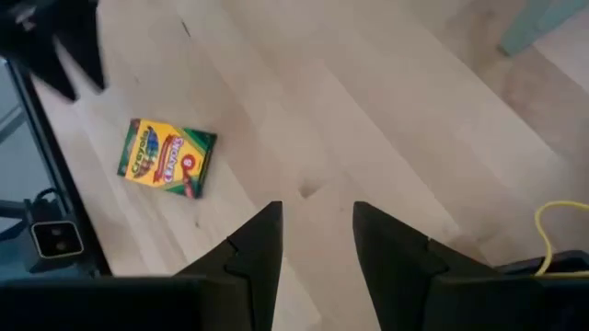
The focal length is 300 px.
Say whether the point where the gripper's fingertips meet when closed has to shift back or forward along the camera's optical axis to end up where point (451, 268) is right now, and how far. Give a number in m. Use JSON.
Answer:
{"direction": "back", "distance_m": 0.049}

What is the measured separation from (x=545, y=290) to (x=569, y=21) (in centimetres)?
31.7

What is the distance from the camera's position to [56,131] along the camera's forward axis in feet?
1.31

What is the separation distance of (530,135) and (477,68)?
7.1 cm

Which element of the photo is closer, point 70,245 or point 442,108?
point 442,108

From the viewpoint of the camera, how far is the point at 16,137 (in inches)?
16.14

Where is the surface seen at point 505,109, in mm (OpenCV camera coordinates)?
(178, -46, 248)

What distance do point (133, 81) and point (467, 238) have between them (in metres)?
0.40

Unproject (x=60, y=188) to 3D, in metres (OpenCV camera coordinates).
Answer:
(-0.296, 0.031, 0.376)

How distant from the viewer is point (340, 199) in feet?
0.91

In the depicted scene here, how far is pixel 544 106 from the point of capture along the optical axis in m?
0.24

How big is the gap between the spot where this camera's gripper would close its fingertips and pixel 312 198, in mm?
175

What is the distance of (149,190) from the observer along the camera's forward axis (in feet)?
1.11

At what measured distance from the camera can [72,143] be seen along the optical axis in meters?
0.39

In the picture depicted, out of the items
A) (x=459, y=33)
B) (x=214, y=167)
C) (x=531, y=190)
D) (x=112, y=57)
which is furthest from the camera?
(x=112, y=57)

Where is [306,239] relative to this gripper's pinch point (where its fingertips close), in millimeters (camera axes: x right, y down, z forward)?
(2, 52, 170)

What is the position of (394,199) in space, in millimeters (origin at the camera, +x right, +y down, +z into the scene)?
(89, 31, 263)

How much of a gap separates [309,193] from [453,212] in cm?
12.4

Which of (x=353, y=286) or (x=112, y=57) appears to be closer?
(x=353, y=286)

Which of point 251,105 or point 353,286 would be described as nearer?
point 353,286

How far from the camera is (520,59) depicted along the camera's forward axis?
0.25 metres

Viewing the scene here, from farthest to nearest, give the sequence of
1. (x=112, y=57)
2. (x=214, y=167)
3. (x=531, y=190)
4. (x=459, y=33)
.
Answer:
(x=112, y=57)
(x=214, y=167)
(x=459, y=33)
(x=531, y=190)

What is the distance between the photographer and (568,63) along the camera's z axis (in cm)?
24.0

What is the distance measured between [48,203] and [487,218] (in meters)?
0.47

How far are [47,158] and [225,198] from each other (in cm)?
27.0

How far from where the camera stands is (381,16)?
0.29 metres

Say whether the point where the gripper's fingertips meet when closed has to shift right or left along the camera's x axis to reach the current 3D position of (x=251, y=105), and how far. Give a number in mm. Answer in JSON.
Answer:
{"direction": "left", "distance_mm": 55}
